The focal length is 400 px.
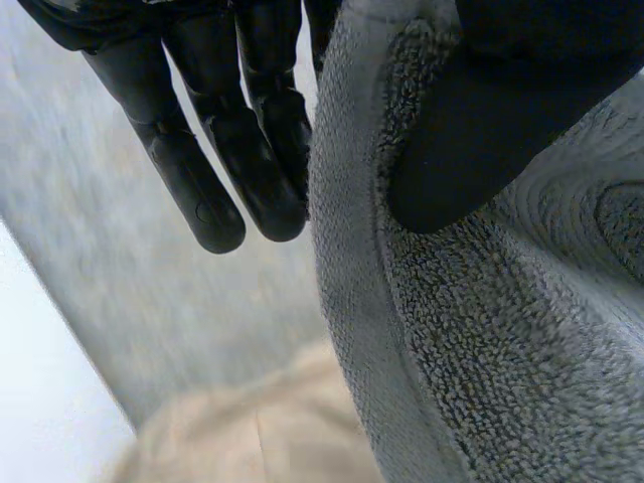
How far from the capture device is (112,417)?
54.7cm

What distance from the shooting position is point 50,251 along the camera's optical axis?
1.795ft

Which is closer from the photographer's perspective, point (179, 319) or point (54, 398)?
point (54, 398)

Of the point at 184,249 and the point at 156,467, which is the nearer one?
the point at 156,467

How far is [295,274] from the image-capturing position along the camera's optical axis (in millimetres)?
607

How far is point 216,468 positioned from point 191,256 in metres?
0.284

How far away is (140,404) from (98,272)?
0.209m

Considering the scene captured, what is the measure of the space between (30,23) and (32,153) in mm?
166

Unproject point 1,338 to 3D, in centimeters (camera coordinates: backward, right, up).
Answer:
(-45.5, -37.3, -10.9)

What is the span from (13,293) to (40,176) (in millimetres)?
160

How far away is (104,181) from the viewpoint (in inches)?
21.56

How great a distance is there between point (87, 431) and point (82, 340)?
0.133m

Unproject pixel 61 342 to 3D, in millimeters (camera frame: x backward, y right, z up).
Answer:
(-523, -349, -131)

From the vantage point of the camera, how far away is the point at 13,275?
1.652 feet

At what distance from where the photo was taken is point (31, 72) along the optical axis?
51.8 cm

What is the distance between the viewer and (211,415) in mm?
484

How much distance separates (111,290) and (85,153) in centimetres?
19.5

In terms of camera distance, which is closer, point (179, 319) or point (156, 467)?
point (156, 467)

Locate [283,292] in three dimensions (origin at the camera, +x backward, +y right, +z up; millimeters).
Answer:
(-607, -61, -73)

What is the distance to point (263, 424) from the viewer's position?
42.8 cm

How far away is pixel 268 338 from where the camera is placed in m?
0.612
